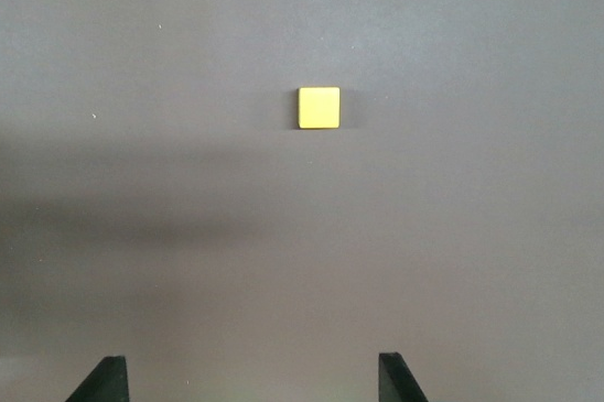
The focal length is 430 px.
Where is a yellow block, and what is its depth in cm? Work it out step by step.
Location: (319, 101)
Opposite edges: (319, 87), (319, 128)
Apparent span = 128 - 87 = 41 px
True span ~ 5.2 cm
Distance = focal length * true span / apparent span = 430 * 5.2 / 41 = 54.5 cm
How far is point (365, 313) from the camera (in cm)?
67.1
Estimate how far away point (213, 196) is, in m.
0.62
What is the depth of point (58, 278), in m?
0.66
